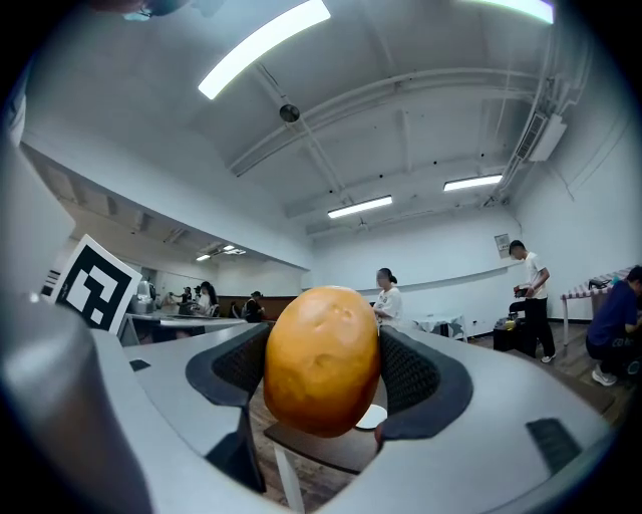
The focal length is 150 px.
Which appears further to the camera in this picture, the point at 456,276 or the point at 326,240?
the point at 326,240

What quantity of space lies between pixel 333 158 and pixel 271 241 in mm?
2108

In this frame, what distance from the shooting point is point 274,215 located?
342.8cm

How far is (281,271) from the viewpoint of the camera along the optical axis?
5359mm

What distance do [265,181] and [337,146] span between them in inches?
65.00

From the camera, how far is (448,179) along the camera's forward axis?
2.562m

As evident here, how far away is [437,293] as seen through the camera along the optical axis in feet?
9.969

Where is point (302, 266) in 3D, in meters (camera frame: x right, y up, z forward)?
(-0.563, -0.392, 4.180)

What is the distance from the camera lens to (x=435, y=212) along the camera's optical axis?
338.6cm

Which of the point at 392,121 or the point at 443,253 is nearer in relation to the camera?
the point at 392,121

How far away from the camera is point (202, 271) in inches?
254.43

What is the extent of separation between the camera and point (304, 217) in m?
4.050

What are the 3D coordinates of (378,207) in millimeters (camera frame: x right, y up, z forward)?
(1411, 1139, 3636)

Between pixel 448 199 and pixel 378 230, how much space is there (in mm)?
2019

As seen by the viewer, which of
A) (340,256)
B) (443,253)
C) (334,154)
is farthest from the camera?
(340,256)

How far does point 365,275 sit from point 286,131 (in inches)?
142.08

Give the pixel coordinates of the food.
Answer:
(321,359)

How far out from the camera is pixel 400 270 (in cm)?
356.5
